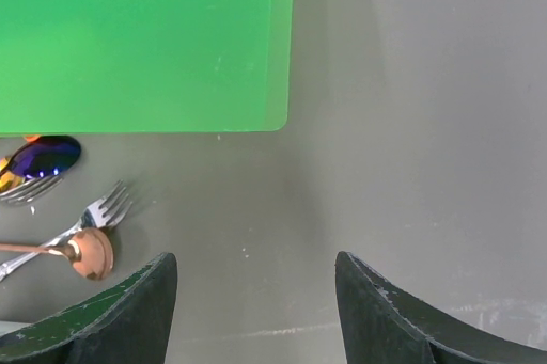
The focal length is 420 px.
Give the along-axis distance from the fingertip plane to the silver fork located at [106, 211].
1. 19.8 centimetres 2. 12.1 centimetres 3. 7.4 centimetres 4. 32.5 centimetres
2
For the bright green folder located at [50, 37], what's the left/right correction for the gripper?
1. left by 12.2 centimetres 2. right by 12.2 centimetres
1
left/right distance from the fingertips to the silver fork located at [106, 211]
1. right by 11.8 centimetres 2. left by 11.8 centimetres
2
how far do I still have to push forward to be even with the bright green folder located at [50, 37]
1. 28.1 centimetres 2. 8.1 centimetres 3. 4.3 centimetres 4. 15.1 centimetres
4
